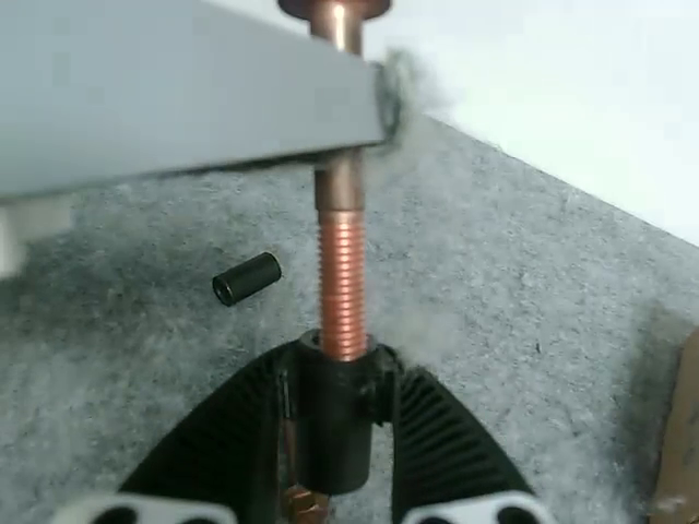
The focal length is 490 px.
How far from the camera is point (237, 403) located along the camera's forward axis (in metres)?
0.100

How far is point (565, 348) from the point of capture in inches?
11.20

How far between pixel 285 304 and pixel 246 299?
2.1 cm

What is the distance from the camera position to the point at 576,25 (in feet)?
1.280

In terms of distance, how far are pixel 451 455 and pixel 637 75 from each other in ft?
1.295

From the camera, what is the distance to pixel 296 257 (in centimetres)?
29.7

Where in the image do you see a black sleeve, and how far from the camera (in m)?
(333, 426), 0.113 m

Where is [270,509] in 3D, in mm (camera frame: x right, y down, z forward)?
(-16, 42, 85)

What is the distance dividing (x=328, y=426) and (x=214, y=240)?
204mm

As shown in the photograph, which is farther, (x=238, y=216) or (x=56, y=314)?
(x=238, y=216)

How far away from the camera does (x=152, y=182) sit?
32.3 centimetres

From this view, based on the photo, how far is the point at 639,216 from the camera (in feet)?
1.398

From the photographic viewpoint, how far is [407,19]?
470mm

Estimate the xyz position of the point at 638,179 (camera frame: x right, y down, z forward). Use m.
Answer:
(0.230, -0.070, 0.414)

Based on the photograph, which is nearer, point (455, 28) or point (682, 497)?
point (682, 497)

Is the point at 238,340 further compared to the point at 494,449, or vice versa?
the point at 238,340

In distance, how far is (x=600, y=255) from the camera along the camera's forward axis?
0.367 m

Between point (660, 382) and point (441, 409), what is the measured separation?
238mm
